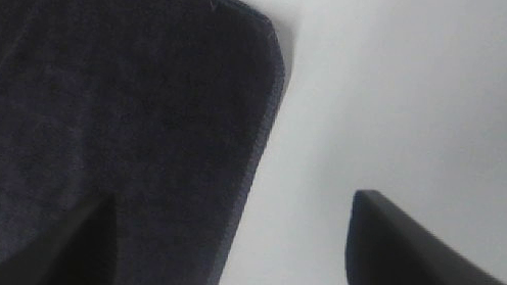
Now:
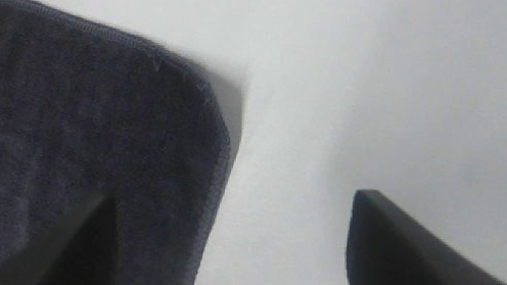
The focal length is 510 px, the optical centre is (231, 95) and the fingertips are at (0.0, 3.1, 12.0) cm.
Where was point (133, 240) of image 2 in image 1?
[189, 164]
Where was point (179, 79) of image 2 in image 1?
[234, 19]
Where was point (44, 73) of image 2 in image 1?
[98, 10]
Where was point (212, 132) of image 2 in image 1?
[266, 66]
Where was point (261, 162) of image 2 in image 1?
[311, 93]
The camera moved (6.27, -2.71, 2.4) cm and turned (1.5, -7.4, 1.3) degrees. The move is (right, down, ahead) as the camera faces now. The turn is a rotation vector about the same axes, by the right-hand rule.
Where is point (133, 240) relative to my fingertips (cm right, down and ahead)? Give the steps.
Match in image 1: (189, 164)
Lens distortion: small
Corrected for the turn = (189, 164) rotated by (-1.5, 7.4, -1.3) degrees = (257, 178)
Shift in x = 257 − 133 = 124 px
Pixels from centre = 257 − 231 = 26 px
Depth = (focal length × move right − pixels from centre × move ahead) / shift = (510 × 6.27 − 26 × 2.4) / 124 = (3197.7 − 62.4) / 124 = 3135.3 / 124 = 25.3 cm
Right of the camera = (x − centre x) × depth / focal length = (133 − 231) × 25.3 / 510 = -4.9 cm
Down from the camera = (y − centre y) × depth / focal length = (240 − 95) × 25.3 / 510 = 7.2 cm
From the fingertips = (right, down, depth) − fingertips = (-4.9, 7.2, 25.3) − (0.0, 3.1, 12.0) = (-4.9, 4.1, 13.3) cm
Between the fingers? no
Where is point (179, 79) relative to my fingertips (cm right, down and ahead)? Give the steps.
Match in image 1: (234, 19)
Lens distortion: small
Corrected for the turn = (234, 19) rotated by (-1.5, 7.4, -1.3) degrees = (299, 31)
Shift in x = 299 − 179 = 120 px
Pixels from centre = 299 − 231 = 68 px
Depth = (focal length × move right − pixels from centre × move ahead) / shift = (510 × 6.27 − 68 × 2.4) / 120 = (3197.7 − 163.2) / 120 = 3034.5 / 120 = 25.3 cm
Right of the camera = (x − centre x) × depth / focal length = (179 − 231) × 25.3 / 510 = -2.6 cm
Down from the camera = (y − centre y) × depth / focal length = (79 − 95) × 25.3 / 510 = -0.8 cm
From the fingertips = (right, down, depth) − fingertips = (-2.6, -0.8, 25.3) − (0.0, 3.1, 12.0) = (-2.6, -3.9, 13.3) cm
Between the fingers? no
